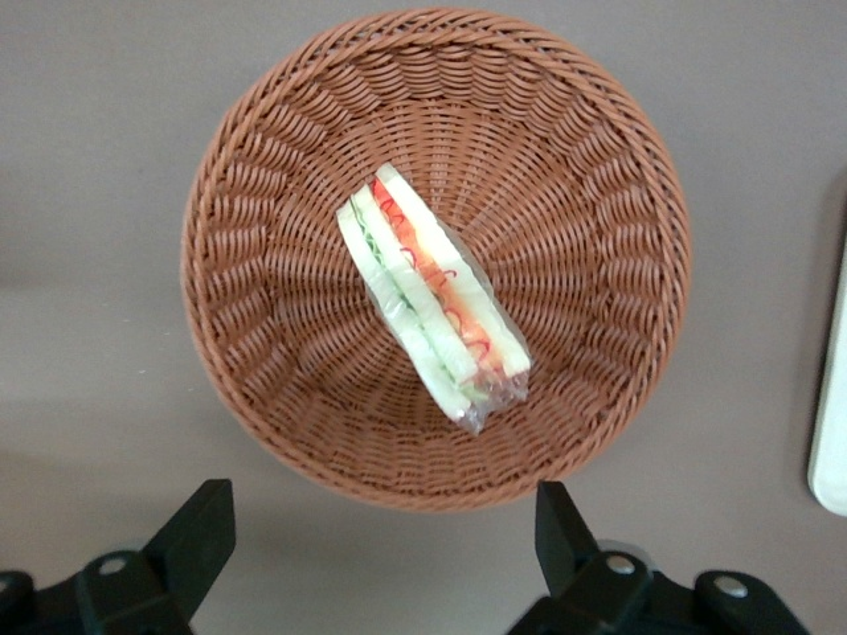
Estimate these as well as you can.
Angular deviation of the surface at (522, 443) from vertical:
32 deg
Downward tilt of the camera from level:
75 deg
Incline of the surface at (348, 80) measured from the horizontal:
63 deg
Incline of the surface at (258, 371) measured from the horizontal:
59 deg
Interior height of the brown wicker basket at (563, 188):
0.04 metres
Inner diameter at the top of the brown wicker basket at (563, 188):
0.27 metres
